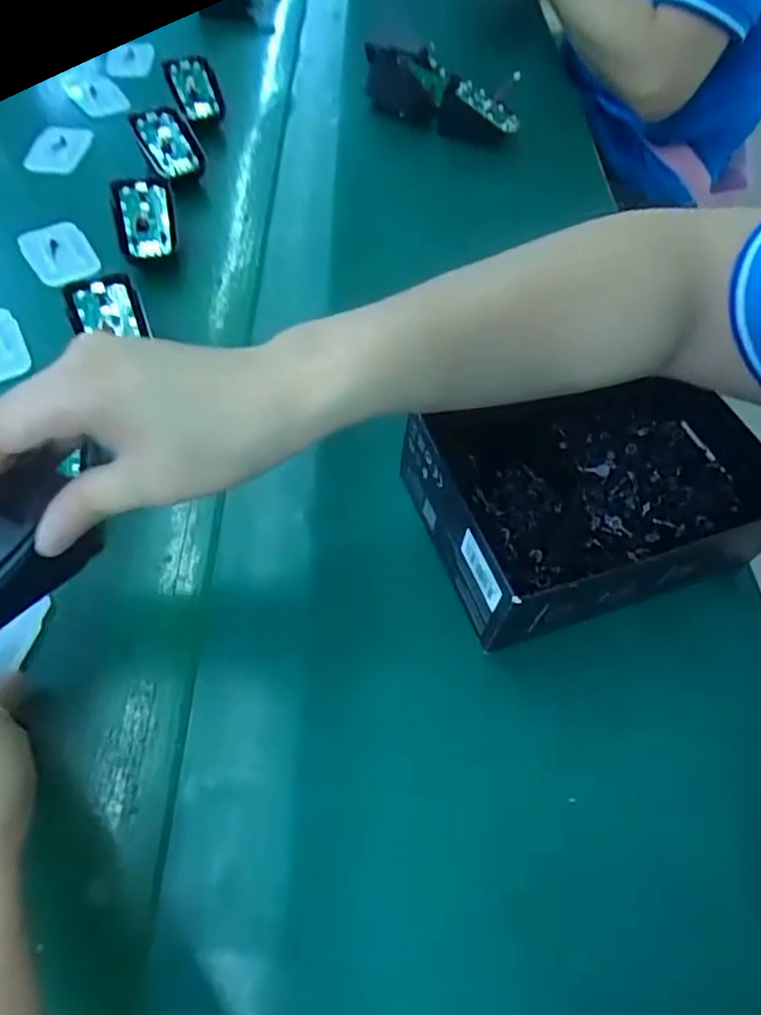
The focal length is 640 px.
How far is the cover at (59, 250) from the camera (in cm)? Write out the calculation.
Edge pixels: (28, 265), (89, 243)
Actual span ≈ 4.8 cm
Span in pixels = √((89 - 28)² + (265 - 243)²) = 65 px
Distance = focal length × actual span / span in pixels = 640 × 4.8 / 65 = 47.3 cm
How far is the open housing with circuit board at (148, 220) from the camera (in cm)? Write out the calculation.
Edge pixels: (143, 178), (143, 263)
Actual span ≈ 6.2 cm
Span in pixels = 263 - 178 = 85 px
Distance = focal length × actual span / span in pixels = 640 × 6.2 / 85 = 46.7 cm
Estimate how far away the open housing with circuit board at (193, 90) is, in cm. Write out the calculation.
Edge pixels: (183, 58), (207, 123)
Actual span ≈ 6.2 cm
Span in pixels = √((207 - 183)² + (123 - 58)²) = 69 px
Distance = focal length × actual span / span in pixels = 640 × 6.2 / 69 = 57.5 cm
